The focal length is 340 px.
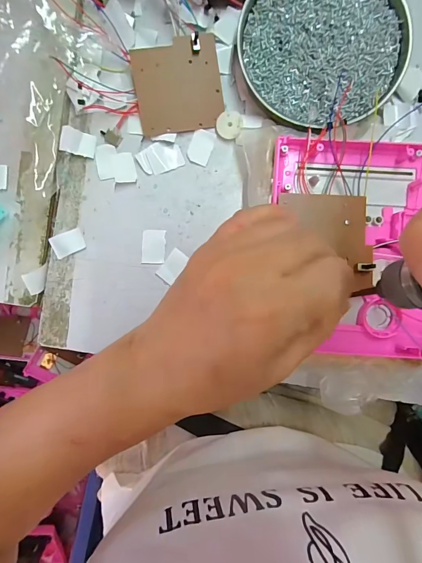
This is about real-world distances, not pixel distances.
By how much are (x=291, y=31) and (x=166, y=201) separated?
0.576 ft

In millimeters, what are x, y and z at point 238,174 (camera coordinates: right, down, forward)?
(25, -95, 298)

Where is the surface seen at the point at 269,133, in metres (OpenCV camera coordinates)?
(0.047, -0.119, 0.269)

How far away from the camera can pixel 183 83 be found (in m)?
0.288

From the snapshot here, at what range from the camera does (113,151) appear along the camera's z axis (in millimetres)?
296

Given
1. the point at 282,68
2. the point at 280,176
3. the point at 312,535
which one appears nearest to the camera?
the point at 312,535

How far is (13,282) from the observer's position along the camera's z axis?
29.5cm

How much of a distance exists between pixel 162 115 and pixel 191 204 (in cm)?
7.9

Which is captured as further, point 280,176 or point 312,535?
point 280,176

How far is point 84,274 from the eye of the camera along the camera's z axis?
302 mm

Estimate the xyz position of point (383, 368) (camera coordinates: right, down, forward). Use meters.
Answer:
(0.137, 0.069, 0.267)

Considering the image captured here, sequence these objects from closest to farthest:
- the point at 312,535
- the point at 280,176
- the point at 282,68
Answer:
the point at 312,535, the point at 280,176, the point at 282,68

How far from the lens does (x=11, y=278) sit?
295 millimetres

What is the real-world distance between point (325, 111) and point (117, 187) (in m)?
0.189

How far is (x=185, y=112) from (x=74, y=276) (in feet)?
0.572

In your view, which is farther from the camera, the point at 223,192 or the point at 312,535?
the point at 223,192

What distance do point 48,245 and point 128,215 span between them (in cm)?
7.6

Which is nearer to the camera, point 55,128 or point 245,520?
point 245,520

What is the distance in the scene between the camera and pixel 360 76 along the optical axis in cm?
27.2

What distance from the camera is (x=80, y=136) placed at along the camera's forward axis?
0.293 meters

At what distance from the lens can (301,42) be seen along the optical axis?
0.925 ft

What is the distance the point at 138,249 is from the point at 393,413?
338 millimetres

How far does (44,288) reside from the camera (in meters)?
0.301
